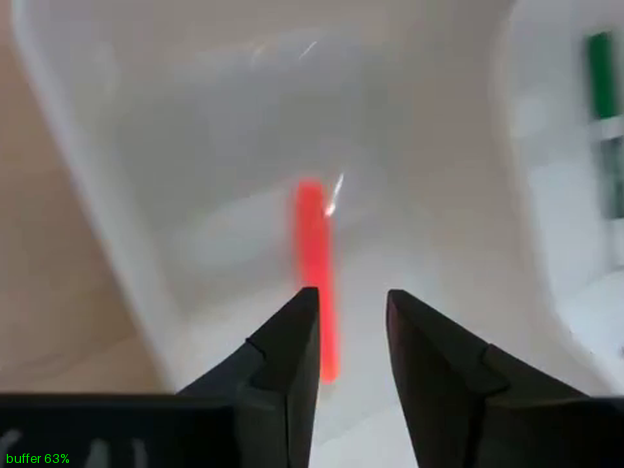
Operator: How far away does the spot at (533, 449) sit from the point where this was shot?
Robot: 4.8 cm
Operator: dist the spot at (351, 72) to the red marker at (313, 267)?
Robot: 8.8 cm
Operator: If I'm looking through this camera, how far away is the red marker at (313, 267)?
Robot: 18.5 cm
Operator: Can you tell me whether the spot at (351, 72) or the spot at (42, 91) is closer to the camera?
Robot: the spot at (42, 91)
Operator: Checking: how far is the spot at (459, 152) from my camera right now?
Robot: 20.8 cm
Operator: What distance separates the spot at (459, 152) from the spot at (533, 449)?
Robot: 18.0 cm
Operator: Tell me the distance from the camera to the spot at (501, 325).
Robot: 22.7 cm
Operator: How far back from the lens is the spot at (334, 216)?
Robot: 18.7 cm
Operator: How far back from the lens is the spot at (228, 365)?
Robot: 6.5 cm
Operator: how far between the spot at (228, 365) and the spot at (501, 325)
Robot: 20.2 cm
